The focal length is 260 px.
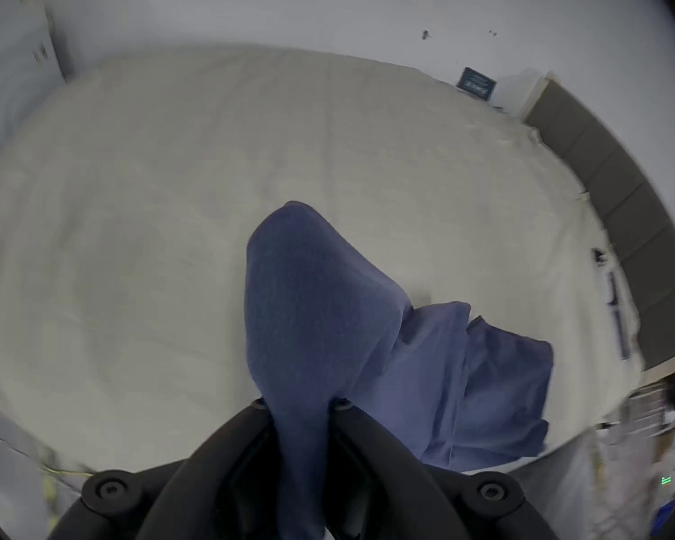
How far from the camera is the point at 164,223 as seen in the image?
0.258 metres

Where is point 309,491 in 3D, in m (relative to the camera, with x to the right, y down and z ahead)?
(-0.008, 0.087, 0.076)

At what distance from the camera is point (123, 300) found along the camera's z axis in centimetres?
20.8

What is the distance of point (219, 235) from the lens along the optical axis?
0.882 feet

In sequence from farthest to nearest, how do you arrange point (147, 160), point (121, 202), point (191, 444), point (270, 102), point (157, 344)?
point (270, 102)
point (147, 160)
point (121, 202)
point (157, 344)
point (191, 444)

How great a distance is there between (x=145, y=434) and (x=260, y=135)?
16.95 inches

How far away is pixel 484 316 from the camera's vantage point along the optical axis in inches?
12.28

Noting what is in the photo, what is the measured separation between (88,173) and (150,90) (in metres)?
0.307

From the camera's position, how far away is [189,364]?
0.667ft

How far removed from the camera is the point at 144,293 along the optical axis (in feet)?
0.717

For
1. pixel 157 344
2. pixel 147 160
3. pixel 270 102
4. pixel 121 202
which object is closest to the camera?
pixel 157 344

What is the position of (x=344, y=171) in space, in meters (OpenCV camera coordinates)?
(0.012, -0.145, 0.363)

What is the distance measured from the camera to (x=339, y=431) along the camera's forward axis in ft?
0.241

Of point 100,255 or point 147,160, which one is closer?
point 100,255

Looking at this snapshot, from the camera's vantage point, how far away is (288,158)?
349 millimetres

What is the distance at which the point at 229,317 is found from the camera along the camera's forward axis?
233 millimetres

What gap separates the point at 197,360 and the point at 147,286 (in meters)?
0.101

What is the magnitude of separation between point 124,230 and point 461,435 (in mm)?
451

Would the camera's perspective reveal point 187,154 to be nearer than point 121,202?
No

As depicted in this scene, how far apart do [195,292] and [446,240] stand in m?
0.332

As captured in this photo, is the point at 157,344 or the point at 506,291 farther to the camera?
the point at 506,291

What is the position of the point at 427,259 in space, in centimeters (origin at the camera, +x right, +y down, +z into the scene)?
(11.9, -1.4, 32.8)

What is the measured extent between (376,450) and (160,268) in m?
0.273
